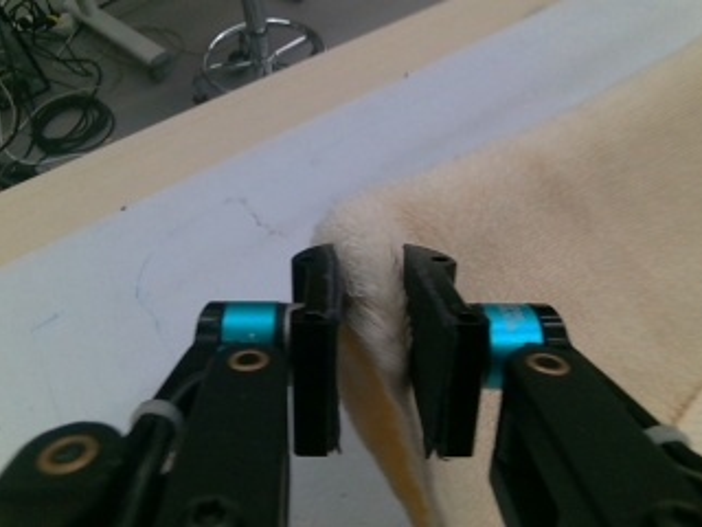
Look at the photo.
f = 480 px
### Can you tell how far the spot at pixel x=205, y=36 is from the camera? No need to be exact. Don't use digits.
One hundred forty-six centimetres.

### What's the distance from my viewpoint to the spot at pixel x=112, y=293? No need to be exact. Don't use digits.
Twenty-three centimetres.

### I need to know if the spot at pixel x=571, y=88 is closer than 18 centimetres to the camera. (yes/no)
No.

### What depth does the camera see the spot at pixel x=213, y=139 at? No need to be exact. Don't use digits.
Thirty centimetres.

